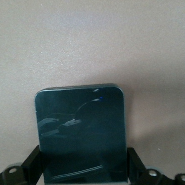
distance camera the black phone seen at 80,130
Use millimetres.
131 mm
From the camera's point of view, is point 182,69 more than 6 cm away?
yes
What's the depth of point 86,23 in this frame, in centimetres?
13.9 cm
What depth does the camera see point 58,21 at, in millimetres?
142 mm
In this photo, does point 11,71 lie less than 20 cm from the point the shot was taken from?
yes
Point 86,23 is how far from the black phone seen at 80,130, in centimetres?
9.0 cm
